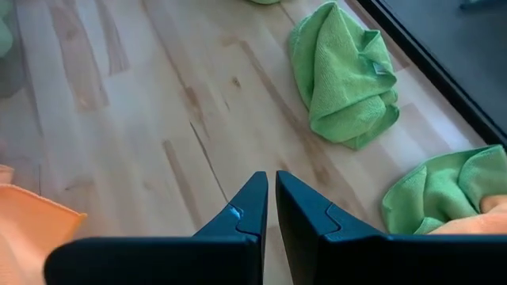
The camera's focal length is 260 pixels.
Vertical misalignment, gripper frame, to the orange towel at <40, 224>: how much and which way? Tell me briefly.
A correction of 4.0 inches down.
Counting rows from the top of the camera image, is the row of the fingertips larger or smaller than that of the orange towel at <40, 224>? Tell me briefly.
The row number is smaller for the fingertips.
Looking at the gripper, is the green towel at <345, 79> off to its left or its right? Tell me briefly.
Hmm, right.
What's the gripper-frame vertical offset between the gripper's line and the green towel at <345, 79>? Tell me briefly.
The green towel at <345, 79> is 0.6 inches up.
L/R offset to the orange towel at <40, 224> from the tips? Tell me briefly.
Around 8.3 inches to the left.
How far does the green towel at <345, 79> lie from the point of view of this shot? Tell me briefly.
I'd say 12.9 inches.
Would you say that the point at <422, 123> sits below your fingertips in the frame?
No.
